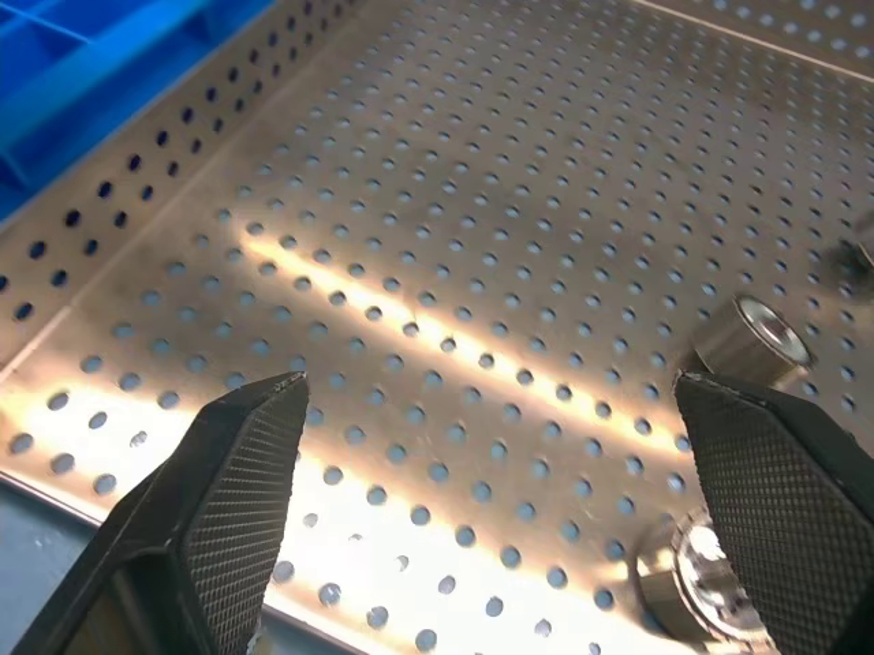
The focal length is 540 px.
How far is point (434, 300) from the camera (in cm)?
22.5
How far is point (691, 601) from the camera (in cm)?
15.5
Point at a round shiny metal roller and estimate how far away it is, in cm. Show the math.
Location: (747, 344)
Edges: (714, 313), (783, 381)
Size in pixels = √((783 - 714)² + (381 - 313)²) = 97 px
True size ≈ 3.5 cm
Distance from the camera = focal length × true size / size in pixels = 540 × 3.5 / 97 = 19.5 cm
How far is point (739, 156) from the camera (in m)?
0.302
